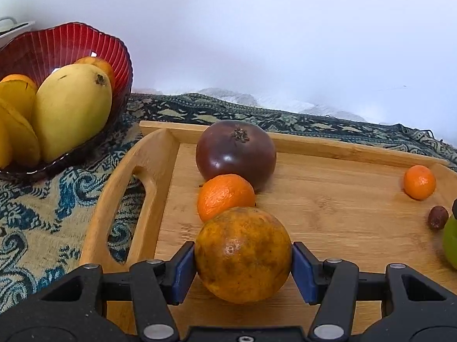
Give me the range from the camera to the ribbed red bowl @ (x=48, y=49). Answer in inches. 11.1 in
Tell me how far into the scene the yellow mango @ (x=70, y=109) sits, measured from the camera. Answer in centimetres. 21.1 cm
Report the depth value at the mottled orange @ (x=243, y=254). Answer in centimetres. 12.4 cm
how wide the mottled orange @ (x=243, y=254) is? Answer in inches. 1.8 in
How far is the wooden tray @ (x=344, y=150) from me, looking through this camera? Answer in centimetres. 30.0 cm
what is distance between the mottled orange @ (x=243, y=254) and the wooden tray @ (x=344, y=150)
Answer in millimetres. 216 mm
